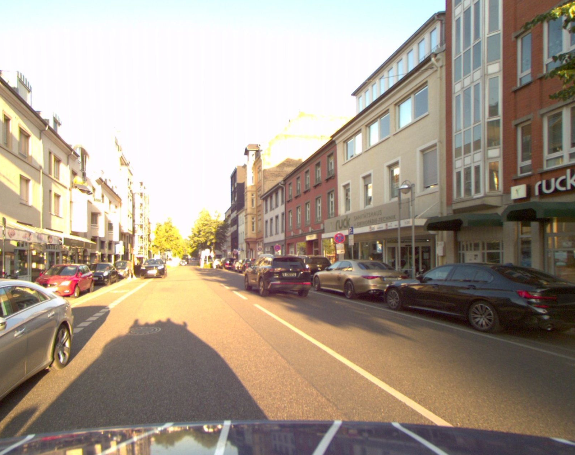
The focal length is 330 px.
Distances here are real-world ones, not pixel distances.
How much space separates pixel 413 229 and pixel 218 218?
1708 inches

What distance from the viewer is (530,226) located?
35.8 ft

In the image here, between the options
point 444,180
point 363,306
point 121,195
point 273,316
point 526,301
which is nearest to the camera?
point 526,301

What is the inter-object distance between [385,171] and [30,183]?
67.7ft

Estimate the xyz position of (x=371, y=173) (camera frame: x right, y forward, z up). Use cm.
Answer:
(453, 2025, 298)

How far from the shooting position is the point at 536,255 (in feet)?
37.4

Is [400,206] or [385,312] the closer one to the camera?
[385,312]

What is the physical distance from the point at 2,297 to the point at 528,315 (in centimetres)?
835

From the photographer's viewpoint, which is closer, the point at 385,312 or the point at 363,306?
the point at 385,312

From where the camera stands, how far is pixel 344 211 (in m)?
23.4

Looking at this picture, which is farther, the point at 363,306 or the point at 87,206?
the point at 87,206

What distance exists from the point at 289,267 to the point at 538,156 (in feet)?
26.5

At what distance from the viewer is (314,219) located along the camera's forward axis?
27916mm

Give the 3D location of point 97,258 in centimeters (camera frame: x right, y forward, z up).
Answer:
(-1969, 3063, -313)

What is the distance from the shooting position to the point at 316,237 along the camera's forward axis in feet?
89.2

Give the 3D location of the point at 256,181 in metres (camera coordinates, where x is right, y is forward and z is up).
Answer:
(-5.04, 49.06, 6.75)

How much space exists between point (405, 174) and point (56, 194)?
2285 centimetres

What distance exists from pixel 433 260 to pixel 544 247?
6478 millimetres

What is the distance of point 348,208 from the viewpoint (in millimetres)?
23533

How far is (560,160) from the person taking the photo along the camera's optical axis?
36.7 feet

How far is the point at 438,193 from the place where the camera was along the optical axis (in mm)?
15382

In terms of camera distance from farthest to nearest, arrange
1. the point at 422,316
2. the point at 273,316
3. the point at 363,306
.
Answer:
the point at 363,306
the point at 422,316
the point at 273,316

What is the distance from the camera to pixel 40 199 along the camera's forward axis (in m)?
18.8
